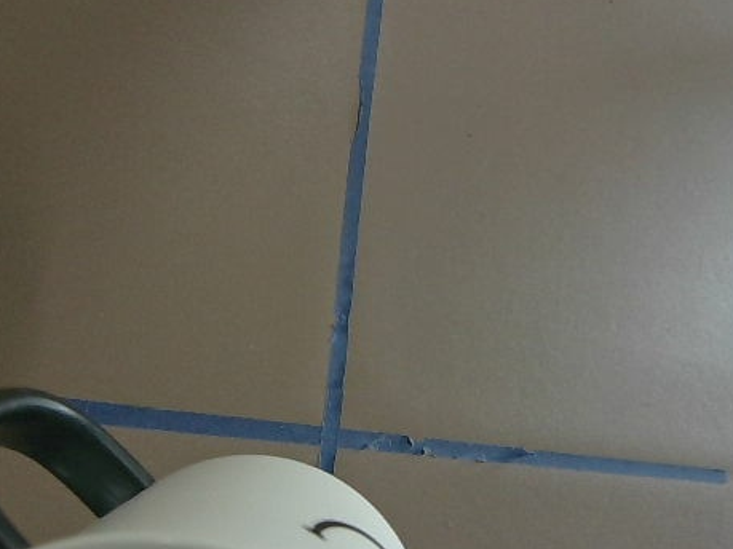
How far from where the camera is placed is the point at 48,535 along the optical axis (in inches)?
12.26

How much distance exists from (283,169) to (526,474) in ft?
0.752

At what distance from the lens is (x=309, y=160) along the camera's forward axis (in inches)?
15.55

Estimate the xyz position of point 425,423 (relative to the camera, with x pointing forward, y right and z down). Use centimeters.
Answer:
(41.0, 3.3, 8.3)

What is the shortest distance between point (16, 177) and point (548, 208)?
1.010 ft

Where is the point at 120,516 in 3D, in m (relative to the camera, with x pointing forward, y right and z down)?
(0.123, -0.041, 0.041)

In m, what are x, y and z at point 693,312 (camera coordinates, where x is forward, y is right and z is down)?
(0.532, 0.236, 0.027)

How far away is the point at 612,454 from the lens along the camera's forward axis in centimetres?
47.7

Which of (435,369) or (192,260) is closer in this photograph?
(192,260)

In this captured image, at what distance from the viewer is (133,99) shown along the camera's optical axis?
1.159 ft

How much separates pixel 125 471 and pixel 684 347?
44.6cm

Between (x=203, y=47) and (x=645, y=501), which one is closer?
(x=203, y=47)

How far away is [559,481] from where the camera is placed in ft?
1.483

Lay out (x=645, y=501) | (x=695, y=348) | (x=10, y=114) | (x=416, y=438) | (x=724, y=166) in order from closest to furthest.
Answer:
(x=10, y=114) < (x=416, y=438) < (x=645, y=501) < (x=695, y=348) < (x=724, y=166)

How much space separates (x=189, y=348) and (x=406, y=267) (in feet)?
0.429

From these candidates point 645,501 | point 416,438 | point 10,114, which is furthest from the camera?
point 645,501

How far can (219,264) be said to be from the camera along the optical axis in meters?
0.364

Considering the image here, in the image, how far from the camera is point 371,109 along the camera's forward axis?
0.418m

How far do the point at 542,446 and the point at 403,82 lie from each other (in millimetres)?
233

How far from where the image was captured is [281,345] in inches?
14.73

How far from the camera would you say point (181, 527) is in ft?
0.376

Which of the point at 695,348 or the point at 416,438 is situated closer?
the point at 416,438

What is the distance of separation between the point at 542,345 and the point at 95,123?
11.17 inches
